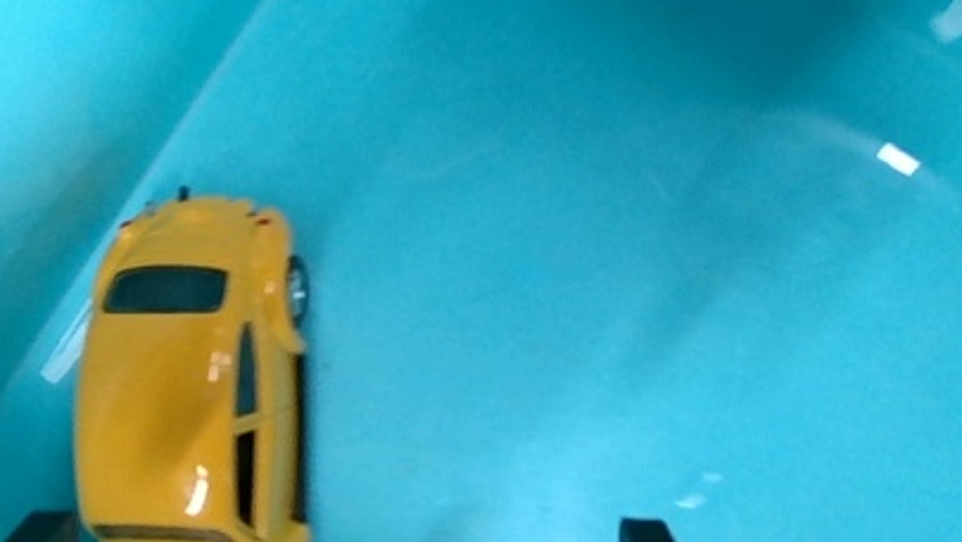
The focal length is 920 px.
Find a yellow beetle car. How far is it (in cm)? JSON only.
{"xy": [191, 407], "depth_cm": 18.6}
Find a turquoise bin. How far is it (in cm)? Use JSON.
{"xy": [673, 8], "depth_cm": 20.6}
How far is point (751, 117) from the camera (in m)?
0.20
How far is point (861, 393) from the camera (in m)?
0.20
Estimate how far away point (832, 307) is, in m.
0.20
